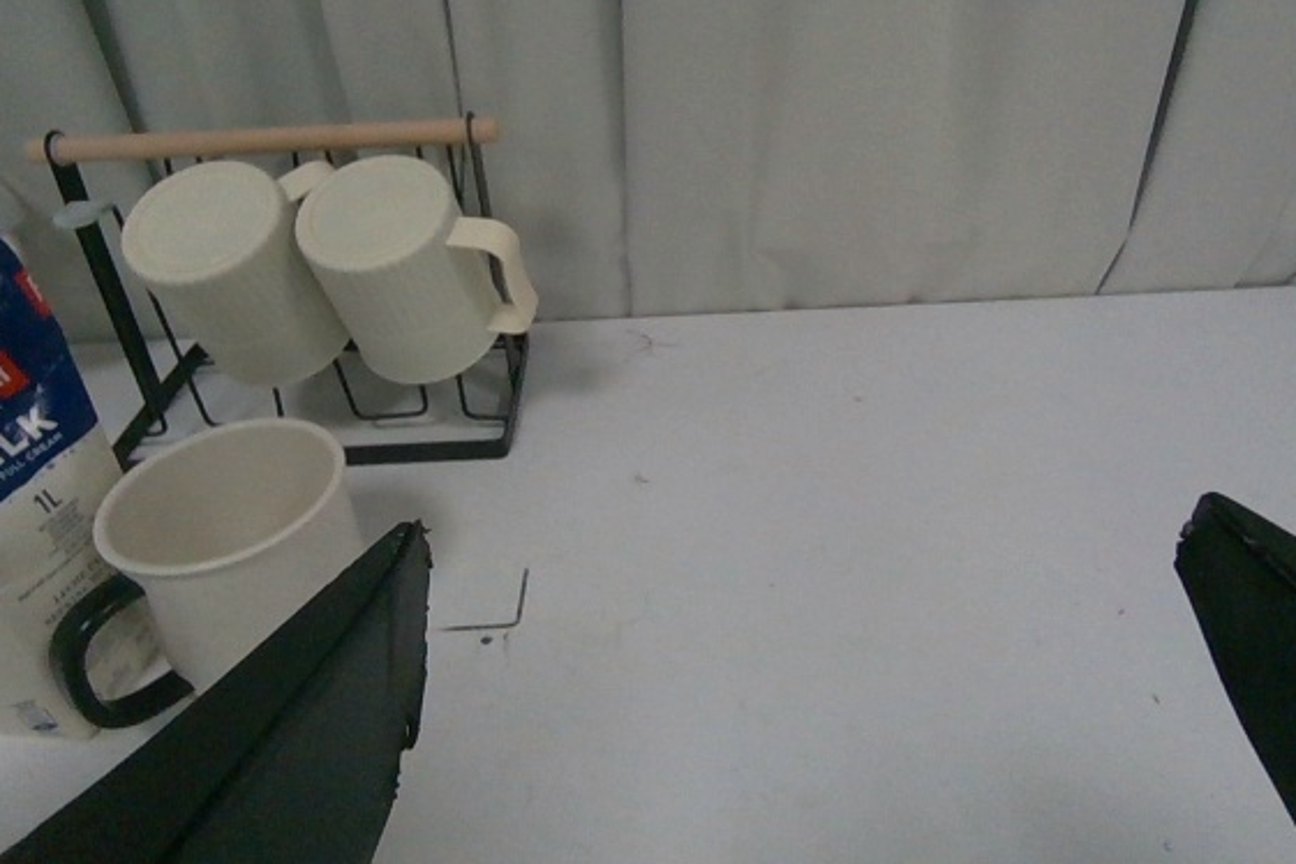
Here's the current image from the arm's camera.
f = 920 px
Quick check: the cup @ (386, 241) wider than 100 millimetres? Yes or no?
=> No.
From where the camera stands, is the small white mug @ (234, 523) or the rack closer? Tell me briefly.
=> The small white mug, I think.
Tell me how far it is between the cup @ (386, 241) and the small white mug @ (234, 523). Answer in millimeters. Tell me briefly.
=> That's roughly 148 millimetres.
